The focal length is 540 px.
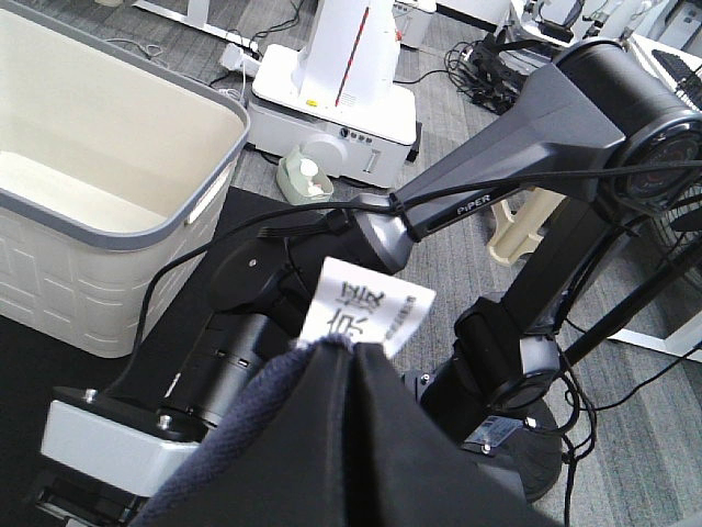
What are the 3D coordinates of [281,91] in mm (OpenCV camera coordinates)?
(-254, -555, 2039)

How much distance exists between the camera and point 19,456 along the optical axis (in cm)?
48.7

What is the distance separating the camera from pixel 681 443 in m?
1.788

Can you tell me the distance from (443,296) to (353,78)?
2.825 ft

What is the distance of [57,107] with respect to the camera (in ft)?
2.221

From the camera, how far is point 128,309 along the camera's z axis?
528 millimetres

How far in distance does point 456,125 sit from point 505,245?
94.6 cm

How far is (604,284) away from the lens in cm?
223.0

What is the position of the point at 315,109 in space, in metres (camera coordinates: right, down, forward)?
(-0.126, -0.487, 2.027)

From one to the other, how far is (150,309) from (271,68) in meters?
1.733

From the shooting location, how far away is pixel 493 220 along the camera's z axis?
2376 millimetres

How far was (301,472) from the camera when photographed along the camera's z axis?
7.0cm

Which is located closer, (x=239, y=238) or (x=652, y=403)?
(x=239, y=238)

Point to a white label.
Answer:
(366, 306)

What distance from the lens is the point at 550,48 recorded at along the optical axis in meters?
3.414

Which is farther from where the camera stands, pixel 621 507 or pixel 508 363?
pixel 621 507

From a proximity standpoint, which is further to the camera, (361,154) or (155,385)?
(361,154)

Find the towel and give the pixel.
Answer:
(237,438)

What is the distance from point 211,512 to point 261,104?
209.3cm
